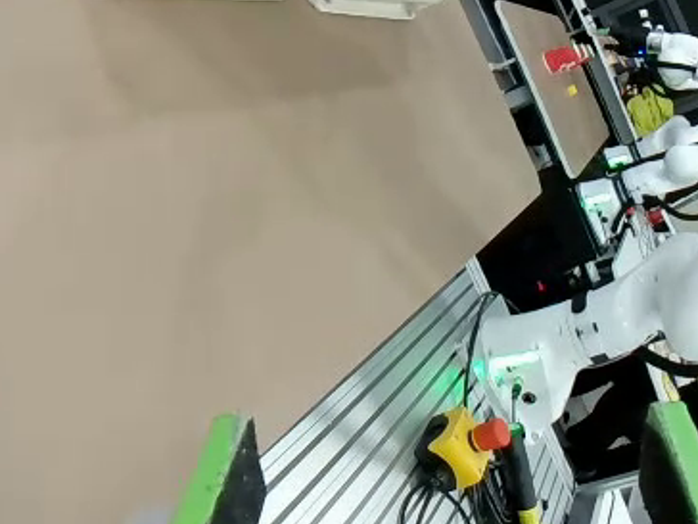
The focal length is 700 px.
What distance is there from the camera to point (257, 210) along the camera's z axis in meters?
0.500

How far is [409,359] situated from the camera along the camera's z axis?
904mm

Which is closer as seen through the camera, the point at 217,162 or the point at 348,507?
the point at 217,162

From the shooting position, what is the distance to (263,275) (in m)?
0.481

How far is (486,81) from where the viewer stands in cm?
111.4

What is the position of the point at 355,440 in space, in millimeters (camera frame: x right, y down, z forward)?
(5, 195, 746)

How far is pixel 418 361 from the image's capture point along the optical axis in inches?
36.20

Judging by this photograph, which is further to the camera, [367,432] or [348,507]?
[367,432]

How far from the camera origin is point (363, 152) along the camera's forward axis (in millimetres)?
664

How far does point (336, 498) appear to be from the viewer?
678 millimetres

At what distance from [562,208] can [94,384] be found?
5.846ft

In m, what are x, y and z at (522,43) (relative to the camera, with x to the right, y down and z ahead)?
(0.536, -0.689, 2.063)

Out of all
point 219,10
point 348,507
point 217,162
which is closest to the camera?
point 217,162

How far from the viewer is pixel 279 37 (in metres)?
0.602

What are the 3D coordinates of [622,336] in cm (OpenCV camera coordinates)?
(40.4, 11.5, 97.7)

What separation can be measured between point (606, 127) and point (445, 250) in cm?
236.0

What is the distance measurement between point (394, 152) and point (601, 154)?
6.432ft

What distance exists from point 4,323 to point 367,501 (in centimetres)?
50.2

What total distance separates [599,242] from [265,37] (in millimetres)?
1642

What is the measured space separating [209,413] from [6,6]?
26.6 cm

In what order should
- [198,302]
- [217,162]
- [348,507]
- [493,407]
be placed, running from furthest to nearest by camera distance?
[493,407], [348,507], [217,162], [198,302]

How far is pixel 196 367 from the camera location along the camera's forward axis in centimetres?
40.1

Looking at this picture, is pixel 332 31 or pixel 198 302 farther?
pixel 332 31
